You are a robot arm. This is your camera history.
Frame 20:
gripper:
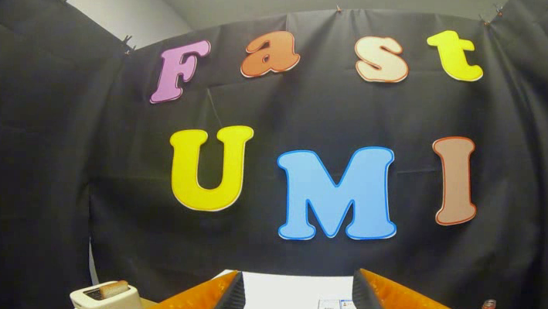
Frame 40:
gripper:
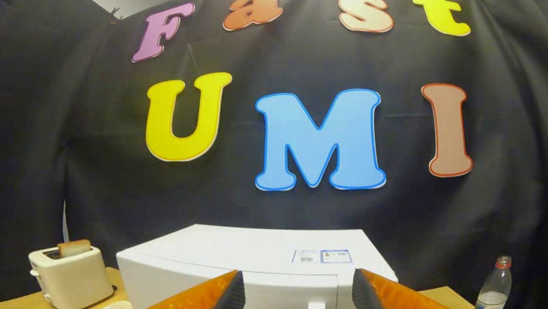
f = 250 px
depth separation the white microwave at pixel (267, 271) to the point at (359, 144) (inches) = 12.6
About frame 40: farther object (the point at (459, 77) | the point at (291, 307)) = point at (459, 77)
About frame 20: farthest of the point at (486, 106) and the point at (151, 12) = point at (151, 12)
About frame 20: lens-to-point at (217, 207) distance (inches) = 29.8
